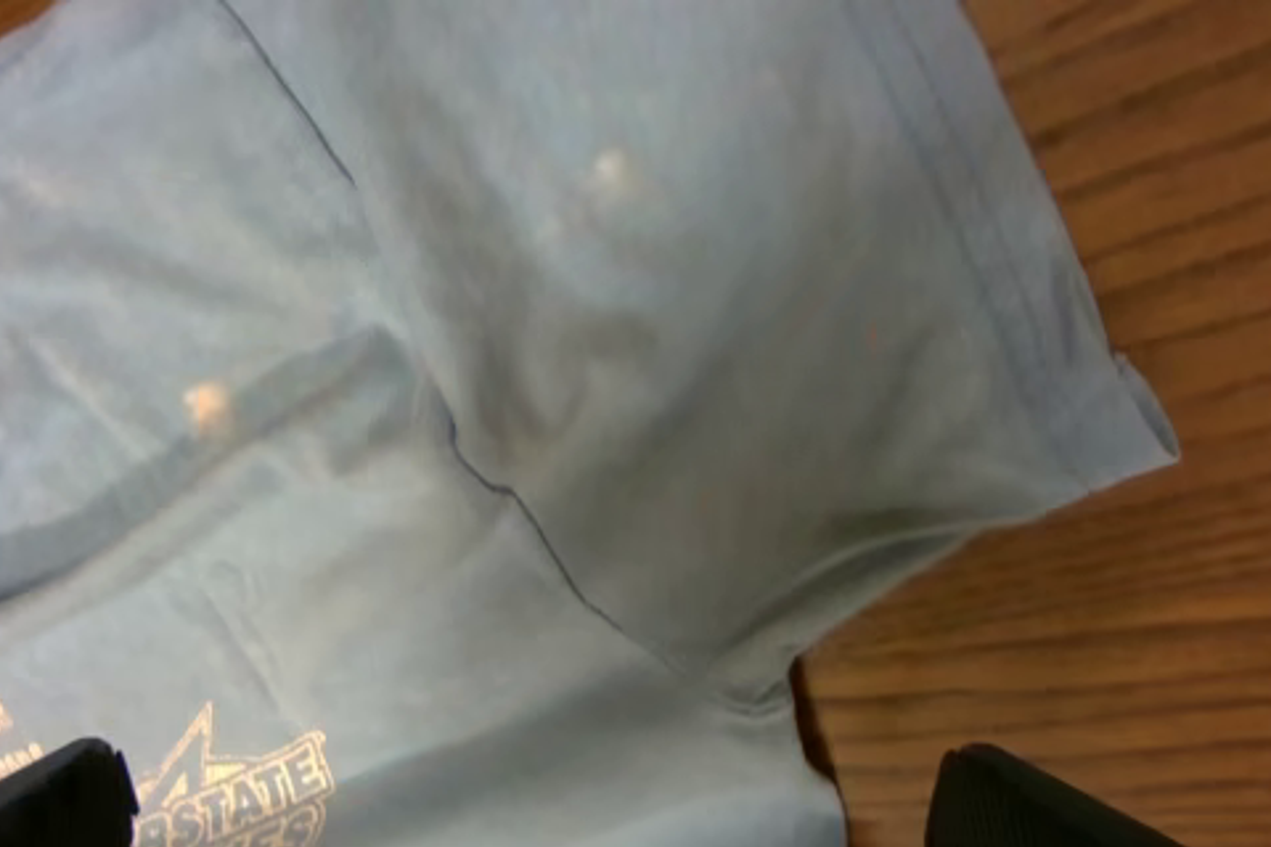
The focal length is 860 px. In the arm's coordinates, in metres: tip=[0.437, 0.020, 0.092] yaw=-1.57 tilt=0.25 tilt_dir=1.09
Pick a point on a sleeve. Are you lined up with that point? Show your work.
Sleeve: at (753, 326)
Where the gripper would land: (634, 498)
Error right in the picture ≈ 0.022 m
Error up in the picture ≈ 0.038 m
Picture right, in the arm's axes = (cos(yaw), sin(yaw)) = (cos(-1.57), sin(-1.57)) = (0.001, -1.000)
Picture up, in the arm's axes = (-sin(yaw), cos(yaw)) = (1.000, 0.001)
Move = error right × picture right + error up × picture up = 0.022 × (0.001, -1.000) + 0.038 × (1.000, 0.001) = (0.038, -0.022) m
Goal = tip + move = (0.437, 0.020) + (0.038, -0.022) = (0.475, -0.002) m
Length of the move = √(0.038² + (-0.022)²) = 0.044 m
Lined up (within 0.02 m)? 0.044 ≥ 0.02, so no
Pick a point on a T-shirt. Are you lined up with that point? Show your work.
T-shirt: at (398, 361)
Where the gripper would land: (634, 498)
Error right in the picture ≈ -0.053 m
Error up in the picture ≈ 0.027 m
Picture right, in the arm's axes = (cos(yaw), sin(yaw)) = (cos(-1.57), sin(-1.57)) = (0.001, -1.000)
Picture up, in the arm's axes = (-sin(yaw), cos(yaw)) = (1.000, 0.001)
Move = error right × picture right + error up × picture up = -0.053 × (0.001, -1.000) + 0.027 × (1.000, 0.001) = (0.027, 0.053) m
Goal = tip + move = (0.437, 0.020) + (0.027, 0.053) = (0.464, 0.073) m
Length of the move = √(0.027² + 0.053²) = 0.059 m
Lined up (within 0.02 m)? 0.059 ≥ 0.02, so no
